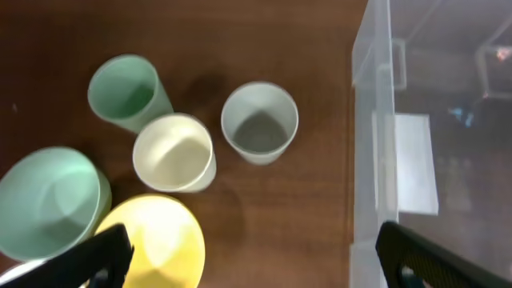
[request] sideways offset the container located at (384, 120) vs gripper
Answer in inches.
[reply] 4 inches to the right
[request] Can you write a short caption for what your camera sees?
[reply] Pastel cups and bowls are scattered on a dark wooden surface beside a grey bin.
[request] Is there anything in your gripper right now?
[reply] No, your gripper's dark fingers are apart with nothing held between them.
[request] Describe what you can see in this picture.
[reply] Several green, cream, white and yellow cups and bowls sit on a dark brown wooden surface, with a large grey bin to the right and two dark gripper fingers at the bottom corners.
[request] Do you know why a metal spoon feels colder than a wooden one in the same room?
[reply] Metal conducts heat away from the skin faster than wood does, so it feels colder.
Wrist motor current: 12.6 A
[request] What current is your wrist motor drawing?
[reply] My wrist motor is drawing 12.6 A.
